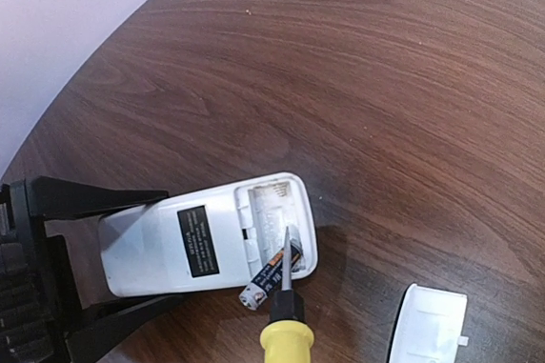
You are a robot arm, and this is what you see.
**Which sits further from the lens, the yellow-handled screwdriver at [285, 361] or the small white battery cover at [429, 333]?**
small white battery cover

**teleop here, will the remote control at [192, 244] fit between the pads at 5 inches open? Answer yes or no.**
yes

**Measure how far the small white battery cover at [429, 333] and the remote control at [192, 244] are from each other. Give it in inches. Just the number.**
5.3

